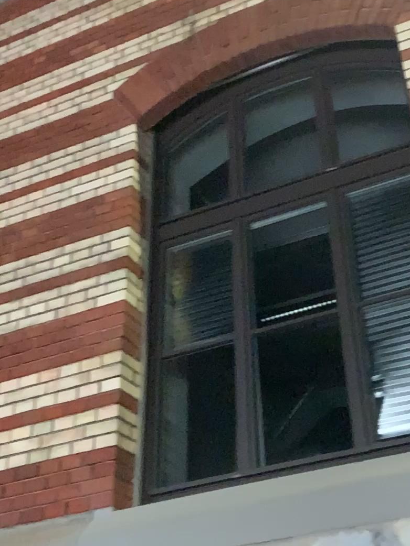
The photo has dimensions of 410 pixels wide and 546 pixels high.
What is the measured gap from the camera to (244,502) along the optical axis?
345cm

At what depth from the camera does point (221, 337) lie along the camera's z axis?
4.44 meters

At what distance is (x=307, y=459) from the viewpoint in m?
3.87

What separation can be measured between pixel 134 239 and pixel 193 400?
950mm

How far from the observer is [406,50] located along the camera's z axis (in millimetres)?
4409

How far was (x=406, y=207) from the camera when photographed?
425 cm

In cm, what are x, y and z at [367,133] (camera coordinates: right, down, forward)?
(90, -78, 457)

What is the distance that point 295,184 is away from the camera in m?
4.66

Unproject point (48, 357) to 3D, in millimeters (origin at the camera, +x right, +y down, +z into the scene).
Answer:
(-825, 443, 4539)

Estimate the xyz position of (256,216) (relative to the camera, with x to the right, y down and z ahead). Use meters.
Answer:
(0.29, -0.32, 4.68)

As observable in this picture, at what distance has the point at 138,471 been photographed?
4699 mm

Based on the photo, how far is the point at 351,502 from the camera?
3.23 meters

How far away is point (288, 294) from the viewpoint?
14.2 feet
